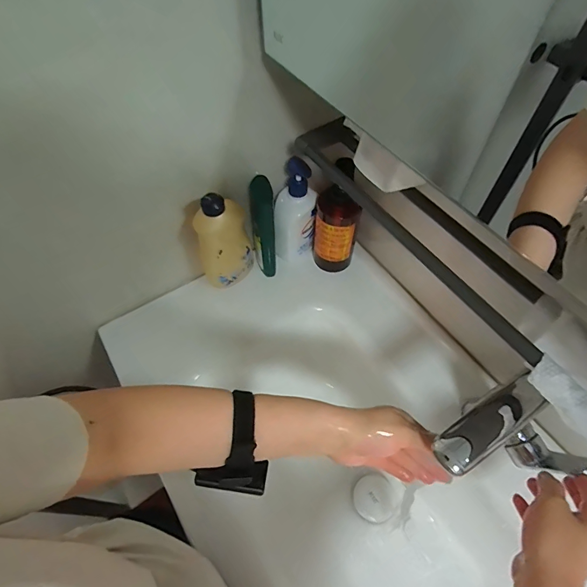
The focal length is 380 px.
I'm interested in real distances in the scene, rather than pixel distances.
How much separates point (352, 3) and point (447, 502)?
29.73 inches

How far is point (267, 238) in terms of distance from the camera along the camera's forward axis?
62.8cm

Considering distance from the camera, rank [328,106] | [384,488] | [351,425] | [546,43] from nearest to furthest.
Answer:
[351,425] < [384,488] < [328,106] < [546,43]

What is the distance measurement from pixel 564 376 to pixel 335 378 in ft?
1.17

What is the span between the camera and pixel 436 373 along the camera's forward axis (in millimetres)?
587

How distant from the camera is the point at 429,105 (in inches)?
31.05

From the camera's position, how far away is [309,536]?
61.6cm

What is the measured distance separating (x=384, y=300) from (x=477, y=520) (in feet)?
1.21

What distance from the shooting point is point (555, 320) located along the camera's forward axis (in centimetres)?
34.4

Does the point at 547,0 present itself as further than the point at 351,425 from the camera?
Yes

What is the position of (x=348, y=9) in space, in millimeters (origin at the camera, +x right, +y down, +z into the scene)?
(74, -386, 510)

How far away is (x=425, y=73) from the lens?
0.71 meters

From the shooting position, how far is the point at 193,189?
23.10 inches

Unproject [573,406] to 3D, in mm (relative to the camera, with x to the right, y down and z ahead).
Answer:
(230, 93, 308)

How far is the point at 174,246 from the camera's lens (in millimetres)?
599

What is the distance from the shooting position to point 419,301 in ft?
2.17

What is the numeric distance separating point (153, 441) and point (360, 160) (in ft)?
1.15

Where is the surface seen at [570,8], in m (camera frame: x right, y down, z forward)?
(0.539, -0.556, 0.732)

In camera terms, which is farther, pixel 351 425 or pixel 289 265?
pixel 289 265

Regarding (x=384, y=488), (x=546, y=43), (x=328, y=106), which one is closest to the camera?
(x=384, y=488)

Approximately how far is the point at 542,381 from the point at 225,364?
0.44m

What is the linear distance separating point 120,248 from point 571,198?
2.006ft

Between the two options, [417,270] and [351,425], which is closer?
[351,425]
